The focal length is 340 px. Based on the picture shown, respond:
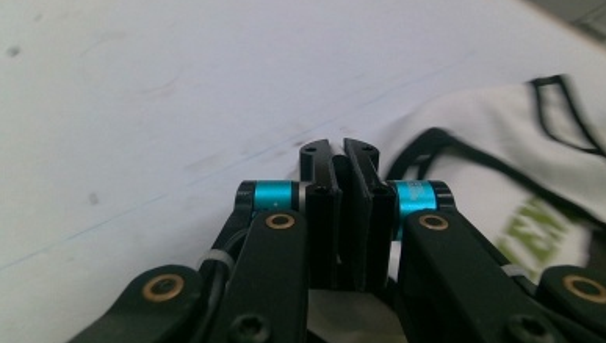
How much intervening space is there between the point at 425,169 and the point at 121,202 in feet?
0.485

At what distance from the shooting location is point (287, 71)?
0.211 metres

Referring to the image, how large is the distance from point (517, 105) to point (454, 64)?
6.0cm

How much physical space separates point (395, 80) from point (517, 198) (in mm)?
107

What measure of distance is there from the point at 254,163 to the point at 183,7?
0.139 m

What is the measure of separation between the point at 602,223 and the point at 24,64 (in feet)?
1.041

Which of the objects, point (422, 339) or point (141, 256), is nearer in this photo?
point (422, 339)

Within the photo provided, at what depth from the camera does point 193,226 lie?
0.135m

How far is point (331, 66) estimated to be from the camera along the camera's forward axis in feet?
0.744

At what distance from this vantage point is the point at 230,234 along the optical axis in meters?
0.079

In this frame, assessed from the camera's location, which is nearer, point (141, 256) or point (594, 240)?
point (141, 256)

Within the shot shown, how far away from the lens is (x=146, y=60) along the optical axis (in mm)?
186

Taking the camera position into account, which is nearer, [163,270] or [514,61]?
[163,270]

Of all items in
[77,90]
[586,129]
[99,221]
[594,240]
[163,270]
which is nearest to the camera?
[163,270]

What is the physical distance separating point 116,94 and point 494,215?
0.202 m

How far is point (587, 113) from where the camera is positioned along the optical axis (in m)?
0.281

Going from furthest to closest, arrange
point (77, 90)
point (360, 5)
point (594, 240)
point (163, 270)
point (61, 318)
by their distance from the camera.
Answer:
1. point (360, 5)
2. point (594, 240)
3. point (77, 90)
4. point (61, 318)
5. point (163, 270)

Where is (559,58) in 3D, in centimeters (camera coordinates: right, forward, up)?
(26.3, 34.2, 11.6)

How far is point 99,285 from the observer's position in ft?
0.373

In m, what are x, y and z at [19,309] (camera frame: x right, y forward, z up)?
(-0.087, 0.105, -0.042)

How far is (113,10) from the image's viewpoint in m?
0.207

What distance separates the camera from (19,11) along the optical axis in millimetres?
185

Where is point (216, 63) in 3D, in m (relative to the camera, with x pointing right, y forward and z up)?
(-0.051, 0.199, 0.064)
